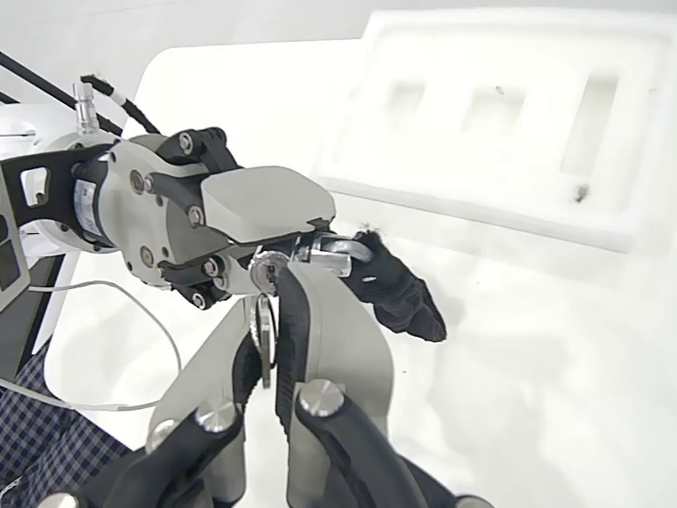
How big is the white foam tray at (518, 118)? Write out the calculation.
Real span ≈ 29.8 cm
Edges: (359, 72), (663, 136)
Span in pixels = √((663 - 359)² + (136 - 72)²) = 311 px
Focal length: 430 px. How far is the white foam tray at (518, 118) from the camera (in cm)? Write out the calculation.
Distance = focal length × real span / span in pixels = 430 × 29.8 / 311 = 41.2 cm
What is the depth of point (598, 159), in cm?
35.1
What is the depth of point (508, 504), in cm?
36.8
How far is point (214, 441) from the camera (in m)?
0.081
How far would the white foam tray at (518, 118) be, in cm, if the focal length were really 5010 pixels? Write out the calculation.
Distance = focal length × real span / span in pixels = 5010 × 29.8 / 311 = 480.1 cm
